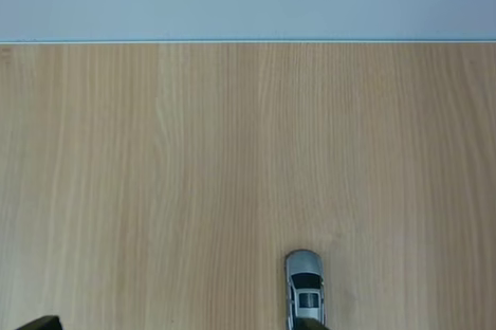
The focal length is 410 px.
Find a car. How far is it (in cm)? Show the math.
Position in the image: (305, 298)
Endpoints: (287, 296), (323, 295)
Apparent size = √((323 - 287)² + (296 - 295)²) = 36 px
True size ≈ 2.4 cm
Depth = focal length × true size / apparent size = 410 × 2.4 / 36 = 27.3 cm
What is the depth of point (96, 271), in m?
0.309
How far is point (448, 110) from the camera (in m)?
0.322
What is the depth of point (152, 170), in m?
0.322
